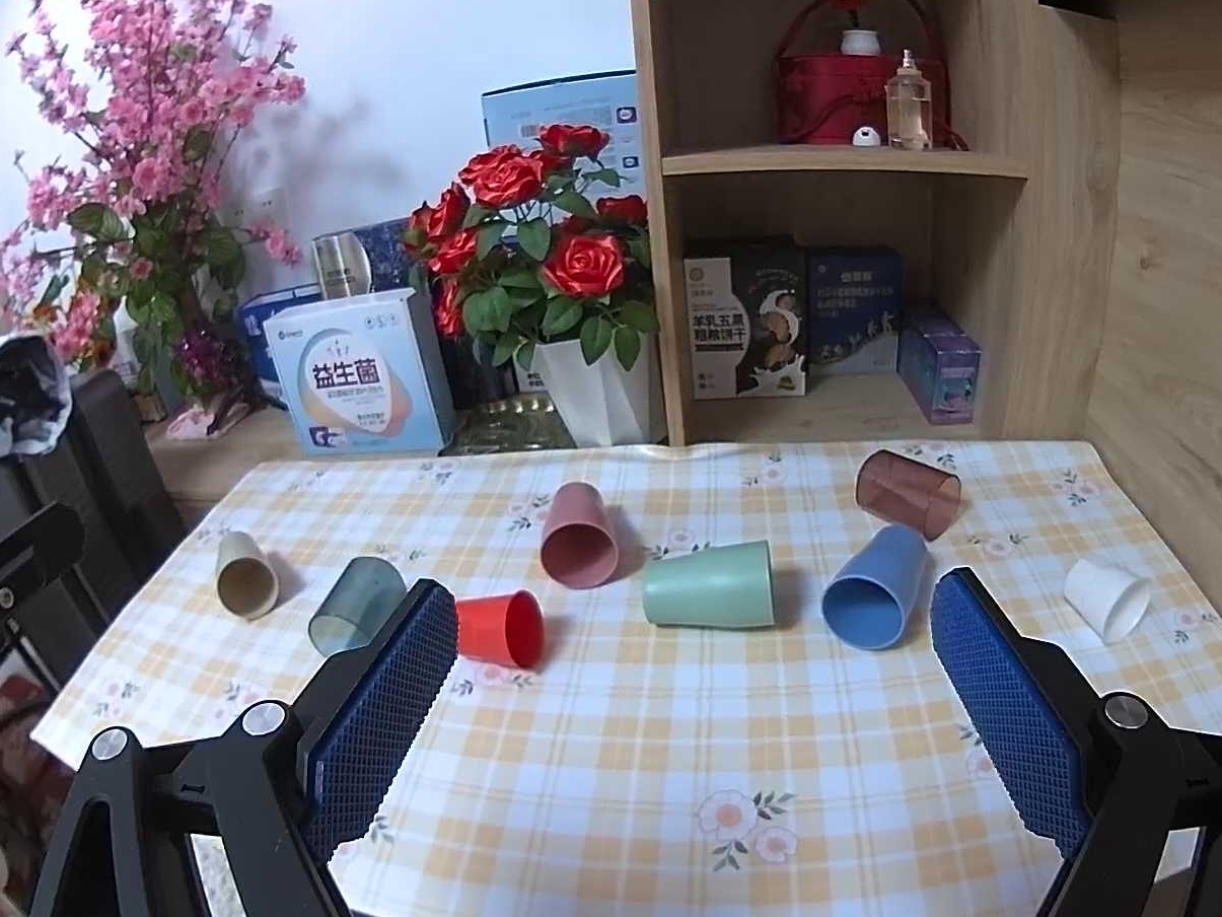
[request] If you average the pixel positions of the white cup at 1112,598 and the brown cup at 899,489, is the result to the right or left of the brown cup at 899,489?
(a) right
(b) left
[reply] (a)
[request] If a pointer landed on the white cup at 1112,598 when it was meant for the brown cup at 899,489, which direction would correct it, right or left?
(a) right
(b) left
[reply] (b)
